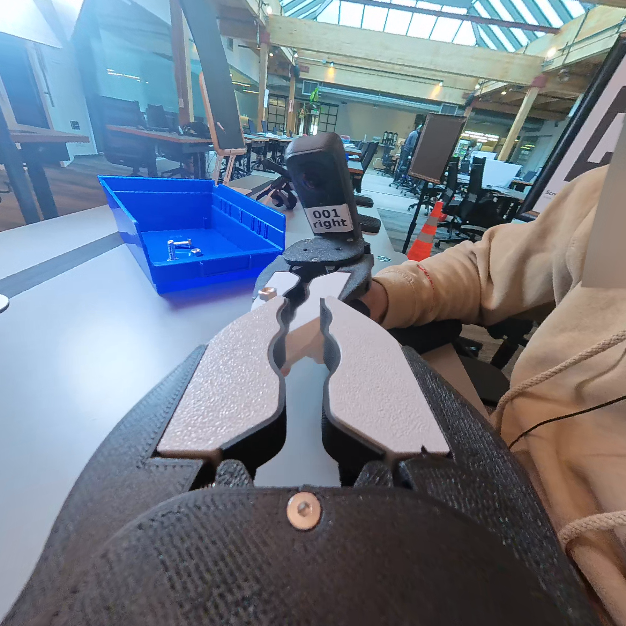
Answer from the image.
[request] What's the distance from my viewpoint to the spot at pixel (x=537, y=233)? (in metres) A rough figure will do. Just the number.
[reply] 0.33
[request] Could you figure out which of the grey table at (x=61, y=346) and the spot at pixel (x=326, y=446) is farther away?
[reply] grey table at (x=61, y=346)
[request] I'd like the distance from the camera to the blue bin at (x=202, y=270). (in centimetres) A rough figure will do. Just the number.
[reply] 39
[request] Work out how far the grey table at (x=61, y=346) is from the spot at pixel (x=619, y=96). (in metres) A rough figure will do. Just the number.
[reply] 0.92
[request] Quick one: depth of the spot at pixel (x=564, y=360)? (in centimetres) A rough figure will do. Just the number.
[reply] 24
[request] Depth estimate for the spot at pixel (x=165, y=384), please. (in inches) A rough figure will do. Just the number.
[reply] 3
